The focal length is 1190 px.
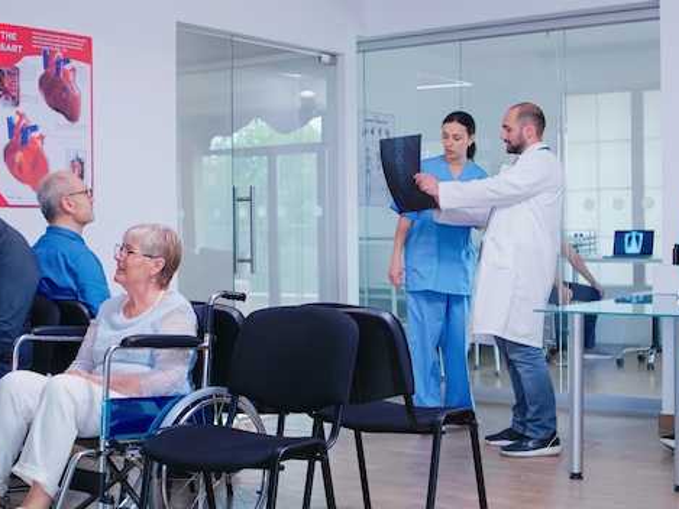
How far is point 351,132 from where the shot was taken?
22.9 feet

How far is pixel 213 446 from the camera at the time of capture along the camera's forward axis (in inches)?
125

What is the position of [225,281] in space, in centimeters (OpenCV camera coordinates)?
(-60, 14, 624)

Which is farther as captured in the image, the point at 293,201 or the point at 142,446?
the point at 293,201

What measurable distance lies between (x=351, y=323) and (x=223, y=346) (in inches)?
29.8

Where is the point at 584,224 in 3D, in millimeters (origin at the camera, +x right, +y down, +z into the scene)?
(1342, -163, 6530)

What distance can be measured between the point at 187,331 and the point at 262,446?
698 mm

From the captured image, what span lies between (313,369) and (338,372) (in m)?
0.11

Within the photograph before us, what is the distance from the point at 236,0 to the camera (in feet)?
20.2

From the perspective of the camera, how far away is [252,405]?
3787 mm

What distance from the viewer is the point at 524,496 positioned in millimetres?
4333

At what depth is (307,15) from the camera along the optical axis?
6644 millimetres

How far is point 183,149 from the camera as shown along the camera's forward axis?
19.5 ft

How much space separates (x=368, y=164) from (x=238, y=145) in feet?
3.81

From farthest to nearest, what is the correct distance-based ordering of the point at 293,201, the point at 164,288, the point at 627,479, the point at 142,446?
1. the point at 293,201
2. the point at 627,479
3. the point at 164,288
4. the point at 142,446

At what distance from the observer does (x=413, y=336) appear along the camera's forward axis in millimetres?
5801

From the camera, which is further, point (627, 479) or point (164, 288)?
point (627, 479)

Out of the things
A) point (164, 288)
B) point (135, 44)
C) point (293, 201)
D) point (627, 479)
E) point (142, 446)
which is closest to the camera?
point (142, 446)

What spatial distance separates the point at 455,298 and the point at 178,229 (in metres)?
1.41

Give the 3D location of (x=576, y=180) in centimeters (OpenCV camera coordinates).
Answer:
(131, -41, 654)

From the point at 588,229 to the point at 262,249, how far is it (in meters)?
1.79

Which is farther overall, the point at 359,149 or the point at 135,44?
the point at 359,149

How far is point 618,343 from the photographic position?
6.46 metres
